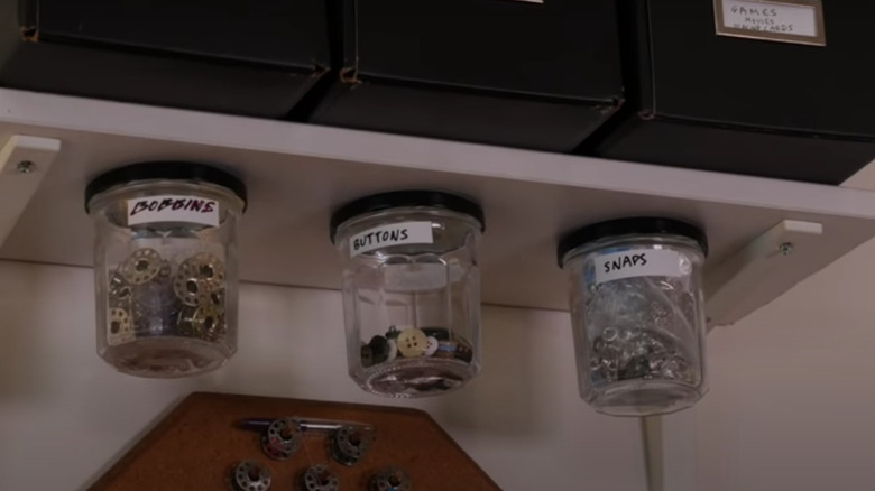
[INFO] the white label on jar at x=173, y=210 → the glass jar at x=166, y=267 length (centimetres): 2.7
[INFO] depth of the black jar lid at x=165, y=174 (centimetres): 99.4
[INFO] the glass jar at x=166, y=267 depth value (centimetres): 98.5
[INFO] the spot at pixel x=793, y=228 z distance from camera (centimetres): 108.7
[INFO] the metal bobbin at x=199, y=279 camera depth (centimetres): 99.0
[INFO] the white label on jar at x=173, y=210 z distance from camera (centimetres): 99.3
